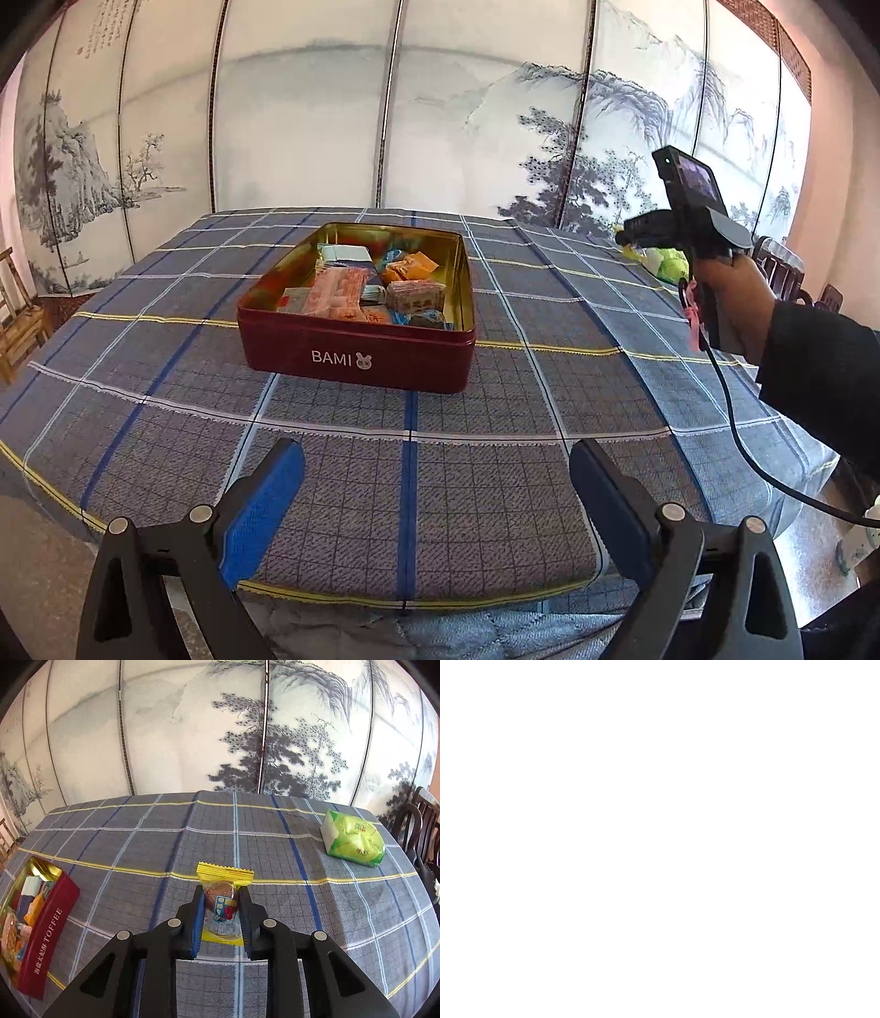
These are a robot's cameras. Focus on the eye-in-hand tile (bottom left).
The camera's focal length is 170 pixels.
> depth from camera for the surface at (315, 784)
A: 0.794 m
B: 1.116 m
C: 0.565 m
C
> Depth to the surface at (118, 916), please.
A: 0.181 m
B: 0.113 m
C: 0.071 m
A
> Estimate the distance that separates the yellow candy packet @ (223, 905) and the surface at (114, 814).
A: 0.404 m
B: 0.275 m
A
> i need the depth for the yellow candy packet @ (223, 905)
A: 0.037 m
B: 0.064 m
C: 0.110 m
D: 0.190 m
C
